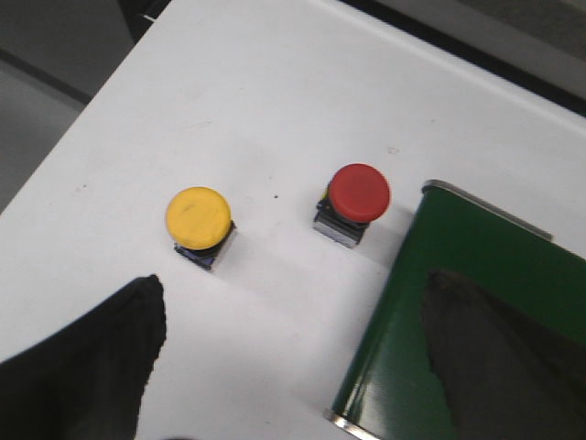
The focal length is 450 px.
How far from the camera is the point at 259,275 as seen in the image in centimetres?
32.8

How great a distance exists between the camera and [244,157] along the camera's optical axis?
35.7 cm

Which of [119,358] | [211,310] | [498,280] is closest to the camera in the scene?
[119,358]

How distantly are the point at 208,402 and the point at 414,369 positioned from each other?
0.137 metres

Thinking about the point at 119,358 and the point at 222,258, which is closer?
the point at 119,358

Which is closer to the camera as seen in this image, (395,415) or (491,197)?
(395,415)

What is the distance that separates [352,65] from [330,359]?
0.797ft

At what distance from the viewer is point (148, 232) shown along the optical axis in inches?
13.01

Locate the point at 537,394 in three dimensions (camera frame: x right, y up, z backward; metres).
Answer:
(0.037, -0.029, -0.069)

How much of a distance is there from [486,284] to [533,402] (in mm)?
218

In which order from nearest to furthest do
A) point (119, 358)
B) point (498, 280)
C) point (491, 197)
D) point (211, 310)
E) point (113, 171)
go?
1. point (119, 358)
2. point (498, 280)
3. point (211, 310)
4. point (113, 171)
5. point (491, 197)

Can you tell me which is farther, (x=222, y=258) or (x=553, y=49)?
(x=553, y=49)

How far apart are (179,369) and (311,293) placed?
10.3cm

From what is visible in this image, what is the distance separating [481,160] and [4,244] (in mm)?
367

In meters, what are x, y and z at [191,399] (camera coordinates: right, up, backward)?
(-0.067, -0.129, -0.298)

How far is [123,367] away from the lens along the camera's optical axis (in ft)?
0.289

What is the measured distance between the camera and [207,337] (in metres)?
0.311

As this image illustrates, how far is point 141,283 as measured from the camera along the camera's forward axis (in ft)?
0.338

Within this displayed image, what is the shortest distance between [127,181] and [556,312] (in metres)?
0.300

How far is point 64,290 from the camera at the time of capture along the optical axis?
0.312 m

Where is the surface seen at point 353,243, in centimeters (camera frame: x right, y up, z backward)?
(4.3, -3.0, -32.3)

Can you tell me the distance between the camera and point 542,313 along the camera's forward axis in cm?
27.0

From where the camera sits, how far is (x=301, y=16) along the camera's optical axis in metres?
0.406
